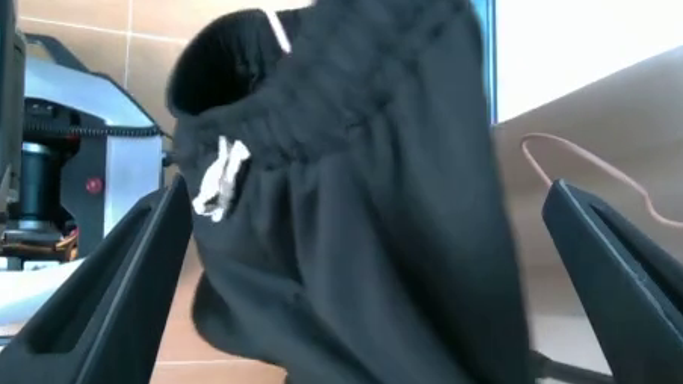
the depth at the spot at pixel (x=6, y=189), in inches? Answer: roughly 16.1 in
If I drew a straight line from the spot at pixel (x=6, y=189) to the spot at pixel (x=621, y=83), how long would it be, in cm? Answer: roughly 83.0 cm
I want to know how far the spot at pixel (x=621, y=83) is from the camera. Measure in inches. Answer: roughly 30.4 in
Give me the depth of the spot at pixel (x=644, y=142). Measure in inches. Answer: roughly 28.3 in
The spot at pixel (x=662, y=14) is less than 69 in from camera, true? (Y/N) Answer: Y
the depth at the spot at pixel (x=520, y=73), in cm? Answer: roughly 102.4 cm
